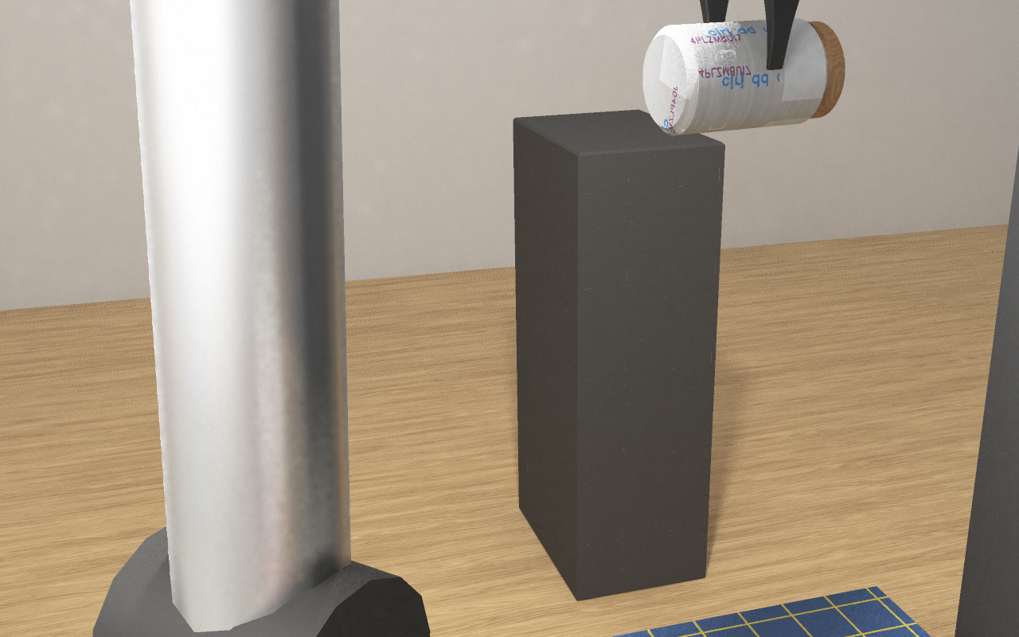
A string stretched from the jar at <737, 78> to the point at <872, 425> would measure 77.6 inches.
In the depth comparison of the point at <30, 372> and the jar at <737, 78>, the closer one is the jar at <737, 78>.
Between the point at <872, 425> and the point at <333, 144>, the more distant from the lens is the point at <872, 425>.
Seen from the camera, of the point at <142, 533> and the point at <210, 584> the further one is the point at <142, 533>.
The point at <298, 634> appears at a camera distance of 16.7 inches.
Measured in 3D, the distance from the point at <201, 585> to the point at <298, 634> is 1.7 inches.
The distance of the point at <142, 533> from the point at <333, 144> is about 77.3 inches.
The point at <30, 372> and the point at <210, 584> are 110.7 inches apart.
